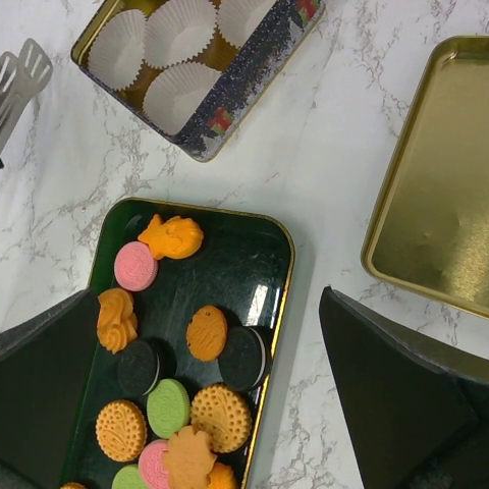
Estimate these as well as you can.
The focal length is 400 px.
Looking at the image, how far left or right of the fingertips is the black tray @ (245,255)?
[A] 1.1 in left
[B] 1.1 in right
-> B
Work out how far left or right the gold lid is from the claw.
[A] 6.6 in left
[B] 6.6 in right
-> B
Relative to the TCP, is the cookies off to the right?
[A] No
[B] Yes
-> A
Which is closest to the gripper fingers — the tin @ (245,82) or the paper cups?
[A] the paper cups
[B] the tin
-> B
Forward gap along the gripper's axis between gripper tips and the gold lid?
[A] 4.2 in
[B] 9.0 in
-> A
9 in forward along the gripper axis — would that still leave it short of the black tray?
[A] Yes
[B] No
-> B
Please report the distance between the lens and the cookies.
[A] 21.7 in
[B] 12.2 in
-> B
